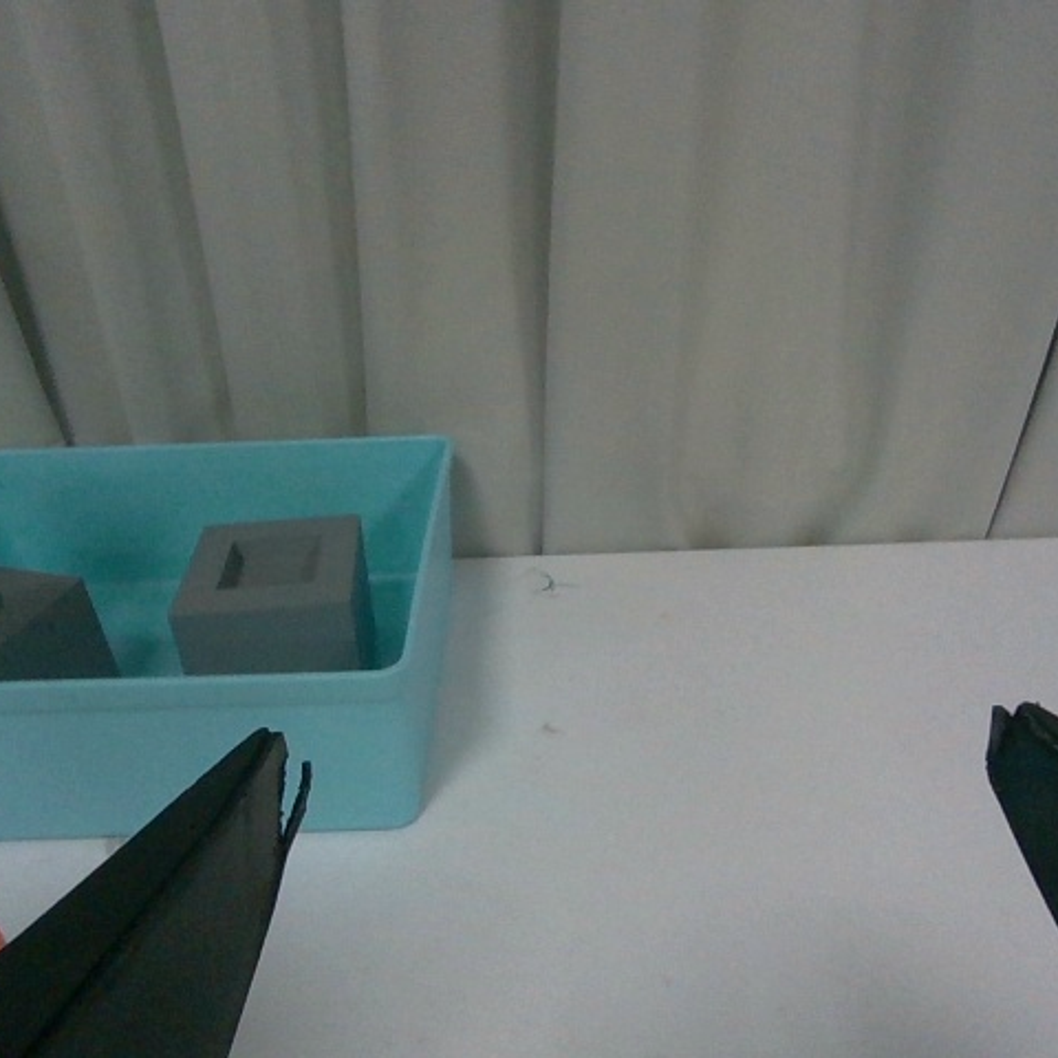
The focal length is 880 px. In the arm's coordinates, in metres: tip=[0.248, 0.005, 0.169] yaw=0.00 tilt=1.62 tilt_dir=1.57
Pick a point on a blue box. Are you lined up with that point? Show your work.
Blue box: at (40, 759)
Spot straight below the gripper: below the image
Gap right in the image ≈ -0.230 m
Gap up in the image ≈ 0.213 m
Image right, in the arm's axes = (cos(yaw), sin(yaw)) = (cos(0.00), sin(0.00)) = (1.000, 0.000)
Image up, in the arm's axes = (-sin(yaw), cos(yaw)) = (0.000, 1.000)
Move = gap right * image right + gap up * image up = -0.230 * (1.000, 0.000) + 0.213 * (0.000, 1.000) = (-0.230, 0.213) m
Goal = tip + move = (0.248, 0.005) + (-0.230, 0.213) = (0.018, 0.218) m
Distance to move = sqrt((-0.230)^2 + 0.213^2) = 0.313 m
Lined up (within 0.02 m)? 0.313 >= 0.02, so no
